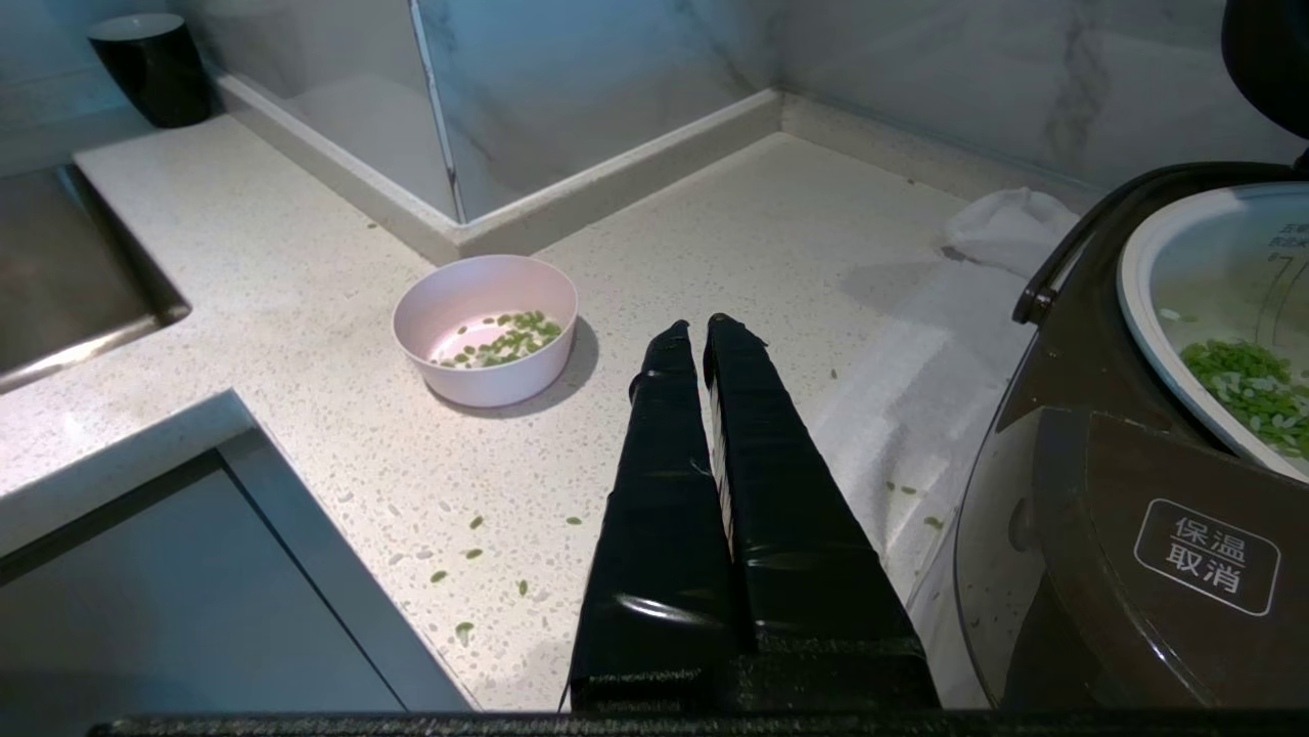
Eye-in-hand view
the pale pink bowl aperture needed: 11.6 cm
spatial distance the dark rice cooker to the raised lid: 25.8 cm
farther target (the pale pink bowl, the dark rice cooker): the pale pink bowl
